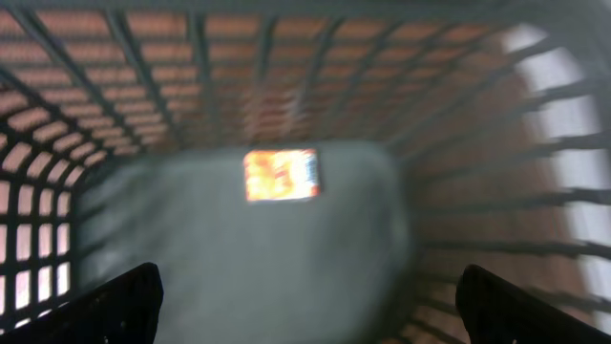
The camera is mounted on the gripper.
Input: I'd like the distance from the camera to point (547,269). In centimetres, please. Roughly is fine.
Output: 22
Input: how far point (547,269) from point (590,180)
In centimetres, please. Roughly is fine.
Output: 7
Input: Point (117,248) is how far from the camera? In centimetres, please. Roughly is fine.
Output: 31
